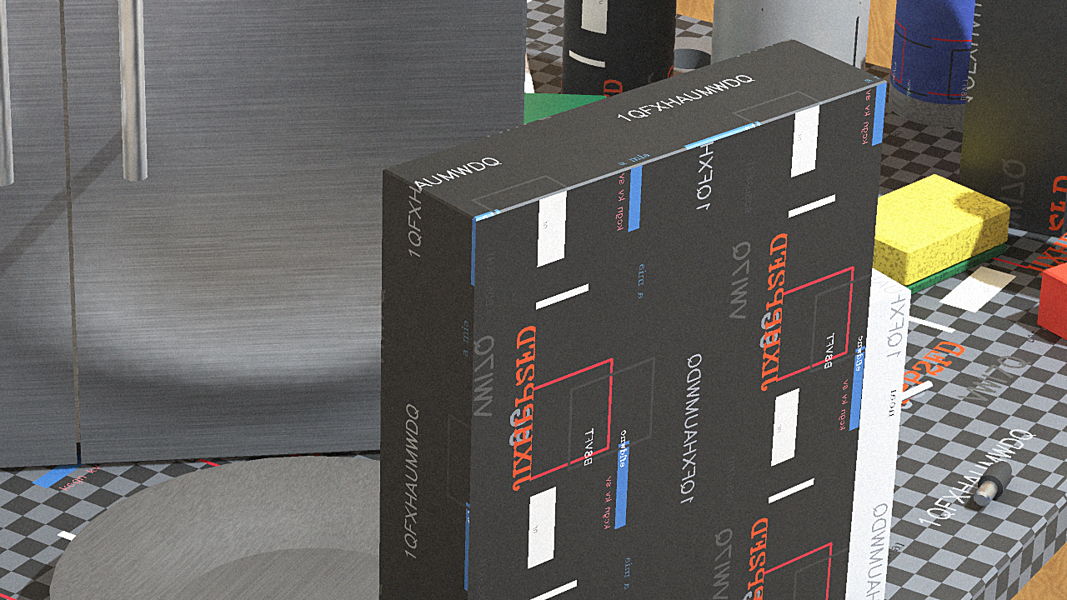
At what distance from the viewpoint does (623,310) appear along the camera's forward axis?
1.310m

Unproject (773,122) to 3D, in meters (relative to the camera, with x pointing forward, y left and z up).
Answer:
(1.328, -0.094, 0.069)

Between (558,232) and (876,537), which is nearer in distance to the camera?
(558,232)

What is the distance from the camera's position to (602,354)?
1312mm

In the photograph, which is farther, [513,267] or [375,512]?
[375,512]

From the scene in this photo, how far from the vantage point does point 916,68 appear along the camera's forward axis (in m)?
2.027

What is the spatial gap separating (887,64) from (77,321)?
88.2cm

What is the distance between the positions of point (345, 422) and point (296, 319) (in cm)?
6.2

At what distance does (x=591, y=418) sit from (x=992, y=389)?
472mm

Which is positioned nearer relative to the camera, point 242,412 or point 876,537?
point 876,537

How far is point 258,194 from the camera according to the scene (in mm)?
1592

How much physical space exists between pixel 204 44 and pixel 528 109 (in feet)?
1.294

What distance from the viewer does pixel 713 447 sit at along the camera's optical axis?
137.7cm

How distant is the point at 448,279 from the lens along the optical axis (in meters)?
1.263

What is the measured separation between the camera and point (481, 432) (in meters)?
1.283

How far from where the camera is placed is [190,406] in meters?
1.638

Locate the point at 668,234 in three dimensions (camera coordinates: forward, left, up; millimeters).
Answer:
(1311, -52, 25)
